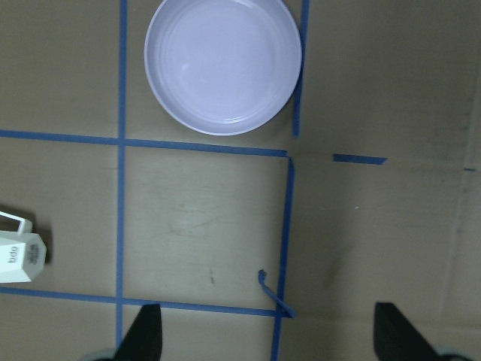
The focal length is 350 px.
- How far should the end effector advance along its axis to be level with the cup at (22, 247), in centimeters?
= 29.5
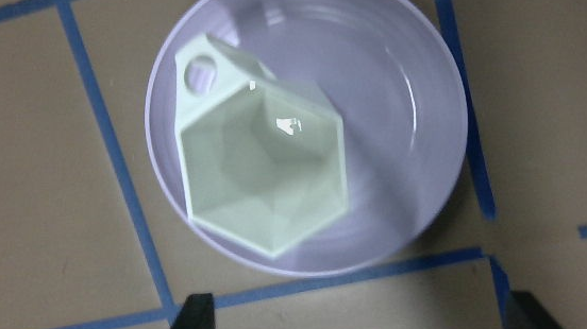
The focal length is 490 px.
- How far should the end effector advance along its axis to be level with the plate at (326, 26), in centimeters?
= 16.0
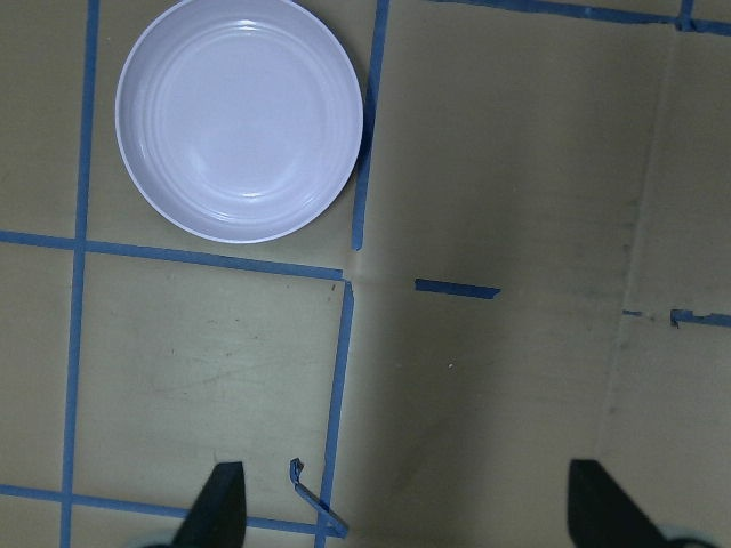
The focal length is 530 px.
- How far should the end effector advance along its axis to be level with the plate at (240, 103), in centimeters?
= 30.2
